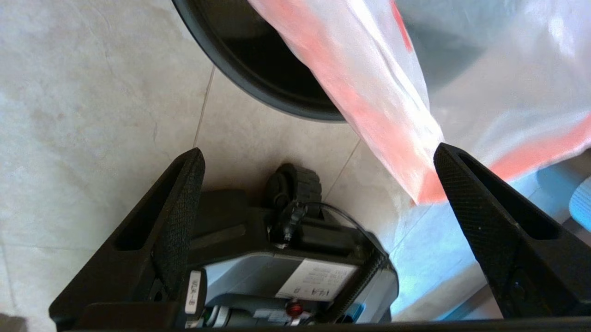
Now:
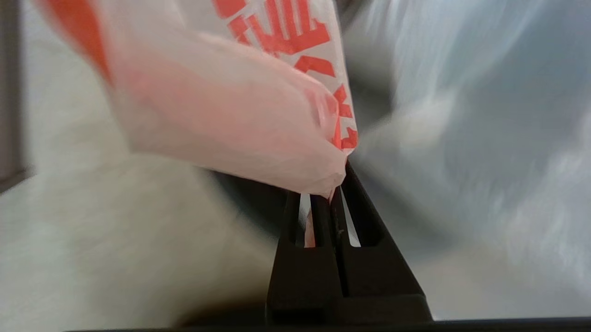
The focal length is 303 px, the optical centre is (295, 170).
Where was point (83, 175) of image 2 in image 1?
[29, 40]
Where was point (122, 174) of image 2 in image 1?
[75, 42]
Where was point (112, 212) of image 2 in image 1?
[69, 87]
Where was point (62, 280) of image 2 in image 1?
[22, 155]
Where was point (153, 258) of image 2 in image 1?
[118, 139]
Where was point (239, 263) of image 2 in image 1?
[206, 150]
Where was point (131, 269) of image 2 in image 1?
[95, 150]
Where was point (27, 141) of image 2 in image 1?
out of view
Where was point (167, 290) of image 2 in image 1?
[134, 173]
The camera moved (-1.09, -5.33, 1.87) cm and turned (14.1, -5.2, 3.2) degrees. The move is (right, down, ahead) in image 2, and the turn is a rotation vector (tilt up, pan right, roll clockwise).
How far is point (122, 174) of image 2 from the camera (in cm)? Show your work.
Same point in image 1: (75, 42)
Lens distortion: small
Without the rotation = (75, 42) rotated by (-14.1, 5.2, -3.2) degrees = (122, 138)
Shift in y = 138 − 174 = -36 px
Pixels from centre = 138 − 170 = -32 px
Depth = (focal length × move down − pixels from centre × move ahead) / shift = (303 × (-5.33) − (-32) × 1.87) / (-36) = (-1614.99 − (-59.84)) / (-36) = -1555.15 / (-36) = 43.2 cm
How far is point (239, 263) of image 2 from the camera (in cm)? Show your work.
Same point in image 1: (206, 150)
Lens distortion: small
Without the rotation = (206, 150) rotated by (-14.1, 5.2, -3.2) degrees = (235, 229)
Shift in y = 229 − 263 = -34 px
Pixels from centre = 229 − 170 = 59 px
Depth = (focal length × move down − pixels from centre × move ahead) / shift = (303 × (-5.33) − 59 × 1.87) / (-34) = (-1614.99 − 110.33) / (-34) = -1725.32 / (-34) = 50.7 cm
